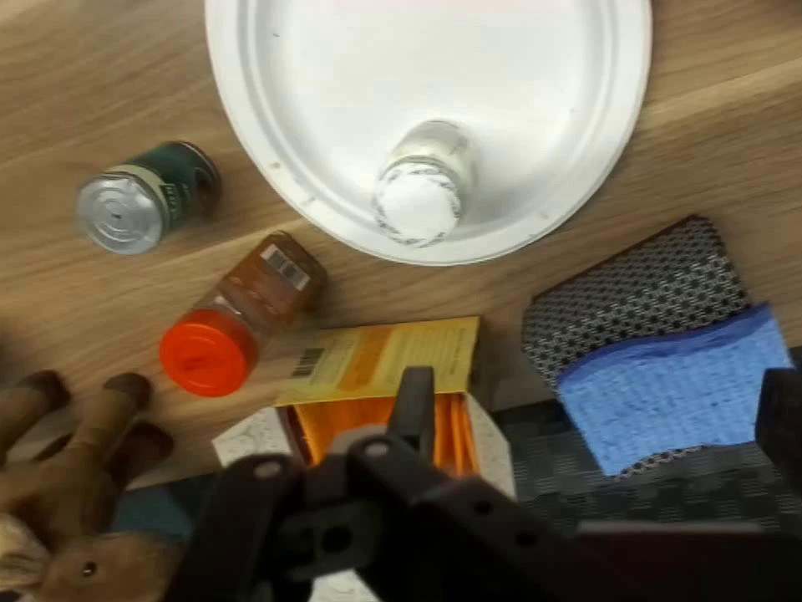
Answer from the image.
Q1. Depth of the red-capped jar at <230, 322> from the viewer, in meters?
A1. 0.297 m from the camera.

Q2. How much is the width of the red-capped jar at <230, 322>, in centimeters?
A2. Just about 3.8 cm.

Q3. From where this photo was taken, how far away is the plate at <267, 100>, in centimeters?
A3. 32.4 cm from the camera.

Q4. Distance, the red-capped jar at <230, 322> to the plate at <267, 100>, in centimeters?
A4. Looks like 12.0 cm.

